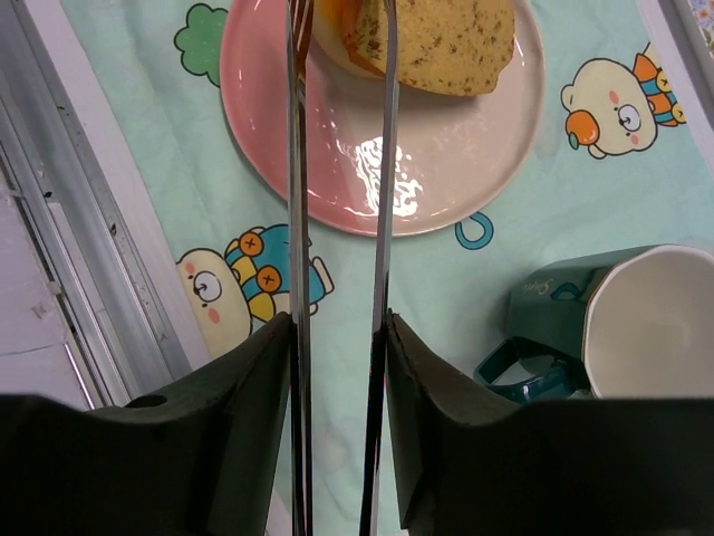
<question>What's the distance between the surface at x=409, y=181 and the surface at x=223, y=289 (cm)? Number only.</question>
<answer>13.7</answer>
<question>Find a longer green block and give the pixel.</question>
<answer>not visible</answer>
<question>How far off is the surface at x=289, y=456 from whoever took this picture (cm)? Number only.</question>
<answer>27.4</answer>
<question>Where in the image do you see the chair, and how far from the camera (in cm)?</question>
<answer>not visible</answer>
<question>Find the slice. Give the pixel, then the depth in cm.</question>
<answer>x=446, y=45, 23.9 centimetres</answer>
